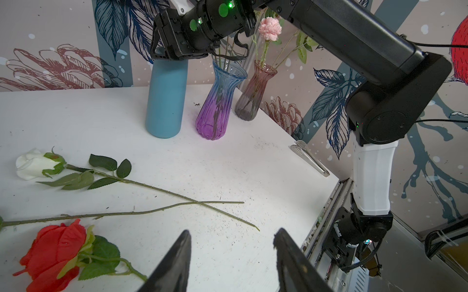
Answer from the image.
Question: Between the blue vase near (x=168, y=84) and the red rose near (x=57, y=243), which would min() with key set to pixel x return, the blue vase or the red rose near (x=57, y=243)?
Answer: The red rose.

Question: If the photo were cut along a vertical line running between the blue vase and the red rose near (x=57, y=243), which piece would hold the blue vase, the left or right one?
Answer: Right.

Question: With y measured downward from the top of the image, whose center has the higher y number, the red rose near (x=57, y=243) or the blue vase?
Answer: The red rose.

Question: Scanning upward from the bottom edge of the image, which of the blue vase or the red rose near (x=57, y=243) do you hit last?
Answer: The blue vase.

